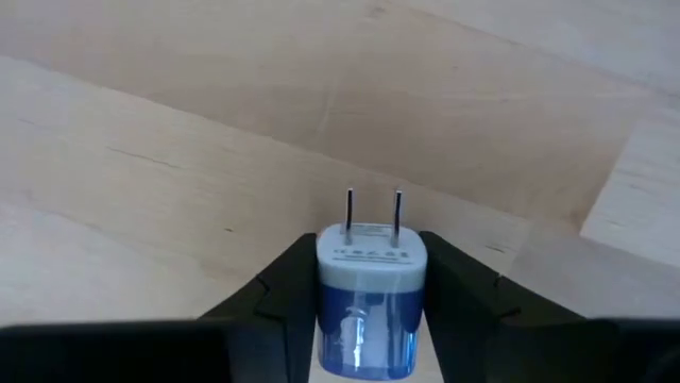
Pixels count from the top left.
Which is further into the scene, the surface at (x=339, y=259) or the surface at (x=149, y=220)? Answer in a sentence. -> It would be the surface at (x=149, y=220).
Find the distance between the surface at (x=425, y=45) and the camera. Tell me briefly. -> Estimated at 10.2cm.
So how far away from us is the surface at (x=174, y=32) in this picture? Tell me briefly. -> 10.3cm, roughly.
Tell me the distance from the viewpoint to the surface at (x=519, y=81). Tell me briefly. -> 10.4cm from the camera.
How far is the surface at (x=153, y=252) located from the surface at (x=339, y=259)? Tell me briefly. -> About 7.5cm apart.
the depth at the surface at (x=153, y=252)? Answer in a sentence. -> Its depth is about 12.3cm.
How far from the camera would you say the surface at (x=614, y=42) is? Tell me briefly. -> 10.0cm from the camera.
